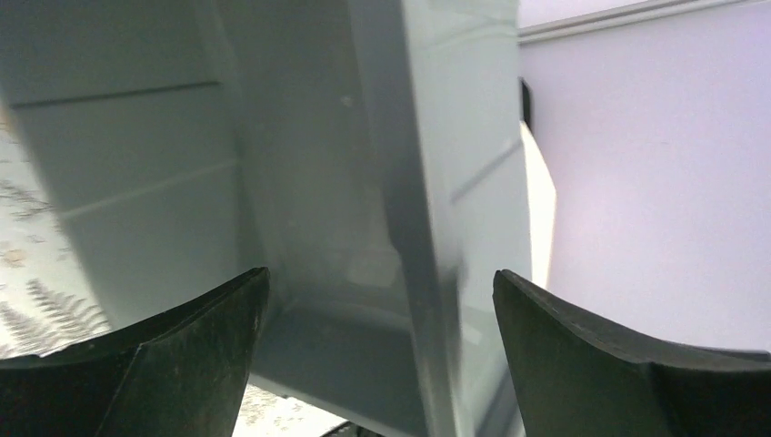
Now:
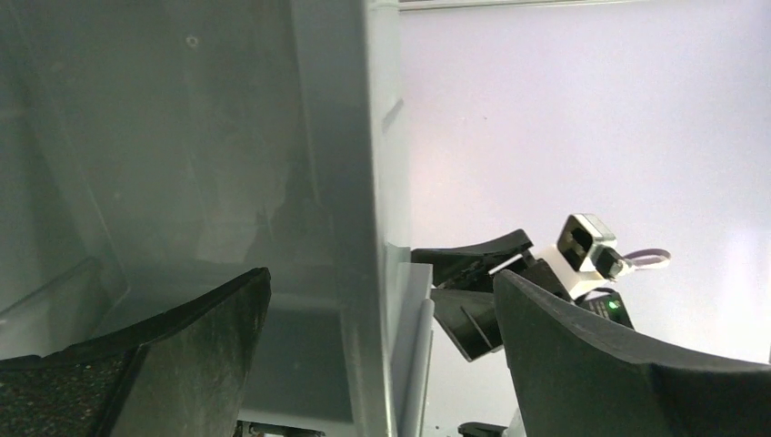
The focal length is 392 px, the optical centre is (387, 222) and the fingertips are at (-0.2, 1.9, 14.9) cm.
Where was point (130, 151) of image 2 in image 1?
[301, 189]
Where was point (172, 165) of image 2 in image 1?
[329, 200]
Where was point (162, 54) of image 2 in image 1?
[325, 112]
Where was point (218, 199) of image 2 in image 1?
[369, 231]
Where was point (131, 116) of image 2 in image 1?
[303, 162]
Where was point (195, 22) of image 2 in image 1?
[348, 85]
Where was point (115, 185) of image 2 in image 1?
[291, 215]
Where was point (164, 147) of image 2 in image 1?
[324, 186]
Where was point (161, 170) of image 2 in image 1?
[322, 205]
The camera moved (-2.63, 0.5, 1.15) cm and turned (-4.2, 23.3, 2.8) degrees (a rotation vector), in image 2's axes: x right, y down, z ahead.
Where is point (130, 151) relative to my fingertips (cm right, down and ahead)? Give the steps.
Same point in image 1: (301, 189)
Lens distortion: small, but the parallax is too slight for a reliable depth
Depth ≈ 29.1 cm
Right of the camera ≈ -19.3 cm
Down from the camera ≈ -5.4 cm
From the fingertips = (right, down, depth) − fingertips = (-19.3, -5.4, 29.1) − (-0.2, 1.9, 14.9) = (-19.1, -7.3, 14.2) cm
Between the fingers? no
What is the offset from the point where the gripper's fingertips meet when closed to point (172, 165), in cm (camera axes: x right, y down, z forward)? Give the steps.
Same point in image 1: (329, 200)
Lens distortion: small, but the parallax is too slight for a reliable depth
Depth ≈ 29.2 cm
Right of the camera ≈ -16.2 cm
Down from the camera ≈ -4.3 cm
From the fingertips = (right, down, depth) − fingertips = (-16.2, -4.3, 29.2) − (-0.2, 1.9, 14.9) = (-16.0, -6.2, 14.3) cm
Between the fingers? no
